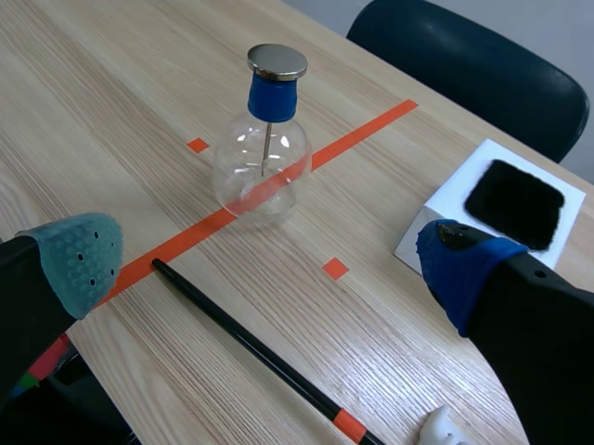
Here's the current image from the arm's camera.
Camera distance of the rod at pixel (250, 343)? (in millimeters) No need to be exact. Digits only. 277
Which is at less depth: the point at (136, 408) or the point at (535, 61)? point at (136, 408)
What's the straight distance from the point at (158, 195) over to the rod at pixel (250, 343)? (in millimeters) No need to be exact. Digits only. 186
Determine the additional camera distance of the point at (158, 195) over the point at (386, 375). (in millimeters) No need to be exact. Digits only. 71
